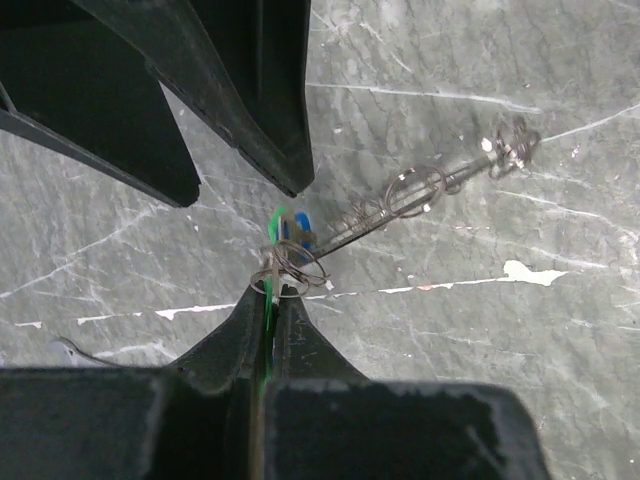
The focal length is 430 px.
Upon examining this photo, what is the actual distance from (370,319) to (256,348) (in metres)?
0.235

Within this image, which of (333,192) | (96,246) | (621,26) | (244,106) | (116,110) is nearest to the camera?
(244,106)

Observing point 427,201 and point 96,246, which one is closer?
point 427,201

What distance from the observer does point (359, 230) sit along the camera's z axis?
0.306 meters

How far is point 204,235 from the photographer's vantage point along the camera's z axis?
35.4cm

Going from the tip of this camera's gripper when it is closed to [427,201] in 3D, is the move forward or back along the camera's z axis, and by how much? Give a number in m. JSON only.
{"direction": "forward", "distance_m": 0.137}

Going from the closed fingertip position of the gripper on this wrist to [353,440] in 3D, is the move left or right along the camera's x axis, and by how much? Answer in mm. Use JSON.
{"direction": "right", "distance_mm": 17}

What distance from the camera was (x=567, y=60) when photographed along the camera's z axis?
0.796 ft

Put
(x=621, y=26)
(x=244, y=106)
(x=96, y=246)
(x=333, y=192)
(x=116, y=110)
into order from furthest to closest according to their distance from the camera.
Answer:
(x=96, y=246), (x=333, y=192), (x=621, y=26), (x=116, y=110), (x=244, y=106)

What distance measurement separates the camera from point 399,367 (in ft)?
1.039

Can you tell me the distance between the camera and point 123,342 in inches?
16.46

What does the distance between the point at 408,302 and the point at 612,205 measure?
0.132 m

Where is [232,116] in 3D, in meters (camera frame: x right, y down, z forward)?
(-0.020, -0.028, 0.097)

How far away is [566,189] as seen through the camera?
0.256 m

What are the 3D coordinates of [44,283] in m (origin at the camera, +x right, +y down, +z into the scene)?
(-0.296, 0.047, 0.443)

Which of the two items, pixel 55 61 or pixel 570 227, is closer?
pixel 55 61

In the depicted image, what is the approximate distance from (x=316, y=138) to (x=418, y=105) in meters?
0.072

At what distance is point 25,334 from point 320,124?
16.82 inches

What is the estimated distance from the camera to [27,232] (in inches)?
17.18

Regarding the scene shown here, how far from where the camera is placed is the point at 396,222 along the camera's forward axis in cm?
29.5

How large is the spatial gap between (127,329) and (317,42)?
31.4cm

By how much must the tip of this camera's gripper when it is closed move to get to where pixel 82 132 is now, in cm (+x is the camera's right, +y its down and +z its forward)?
(-5.1, -4.8, -3.2)

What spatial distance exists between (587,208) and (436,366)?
5.45 inches

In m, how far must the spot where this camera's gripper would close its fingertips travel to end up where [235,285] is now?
0.213

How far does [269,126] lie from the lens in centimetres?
10.7

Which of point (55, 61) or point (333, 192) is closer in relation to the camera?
point (55, 61)

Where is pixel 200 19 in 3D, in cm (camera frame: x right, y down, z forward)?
(-2.4, -4.4, 8.4)
